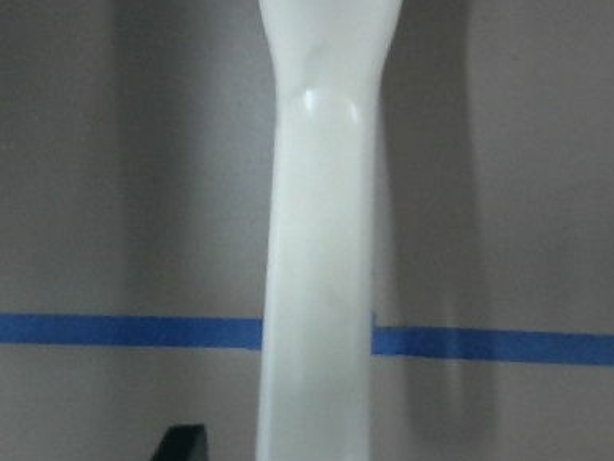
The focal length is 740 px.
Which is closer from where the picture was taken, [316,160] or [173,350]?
[316,160]

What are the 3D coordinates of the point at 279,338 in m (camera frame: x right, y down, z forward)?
(-0.007, 0.027, 0.188)

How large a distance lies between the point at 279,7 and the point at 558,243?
0.316 ft

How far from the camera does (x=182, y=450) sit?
0.14 m

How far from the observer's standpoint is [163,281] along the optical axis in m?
0.21

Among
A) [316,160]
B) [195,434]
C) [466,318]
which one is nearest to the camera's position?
[195,434]

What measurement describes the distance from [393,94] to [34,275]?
114 mm

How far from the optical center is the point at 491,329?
203 mm

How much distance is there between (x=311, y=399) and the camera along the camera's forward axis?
0.619 ft

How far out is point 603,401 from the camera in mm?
202

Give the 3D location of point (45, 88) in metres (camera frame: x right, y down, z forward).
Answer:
(-0.072, -0.039, 0.209)

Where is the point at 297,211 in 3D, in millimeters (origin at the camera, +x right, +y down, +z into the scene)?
(-2, -5, 186)

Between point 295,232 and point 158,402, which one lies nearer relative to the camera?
point 295,232

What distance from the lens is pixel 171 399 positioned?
0.22 metres

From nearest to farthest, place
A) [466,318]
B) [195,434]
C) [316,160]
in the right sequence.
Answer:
[195,434] < [316,160] < [466,318]

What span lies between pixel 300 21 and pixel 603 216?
3.75 inches

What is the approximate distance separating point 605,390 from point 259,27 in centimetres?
13.6

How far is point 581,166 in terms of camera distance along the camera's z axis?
193 mm

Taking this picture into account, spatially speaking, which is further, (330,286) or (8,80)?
(8,80)

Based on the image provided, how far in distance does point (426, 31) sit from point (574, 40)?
39 mm

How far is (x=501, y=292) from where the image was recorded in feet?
0.66

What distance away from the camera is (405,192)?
19.8 centimetres

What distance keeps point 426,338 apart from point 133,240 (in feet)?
0.28
